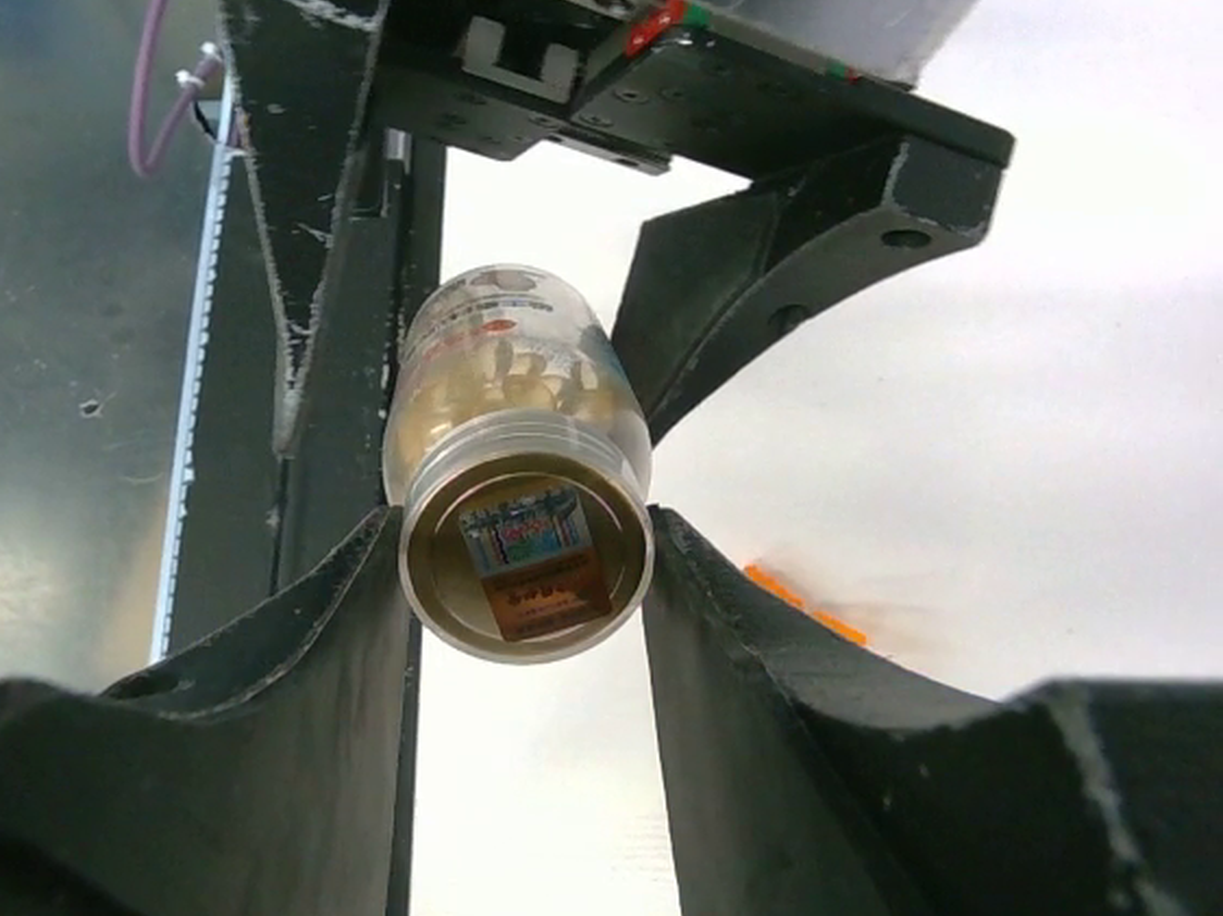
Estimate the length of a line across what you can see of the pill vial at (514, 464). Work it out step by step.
Actual size ~ 4.8 cm
Opposite edges: (384, 467), (649, 461)
Size in the image = sqrt((649 - 384)**2 + (467 - 461)**2) = 265 px
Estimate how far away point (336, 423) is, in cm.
51.4
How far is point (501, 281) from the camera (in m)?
0.181
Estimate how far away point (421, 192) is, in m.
0.558
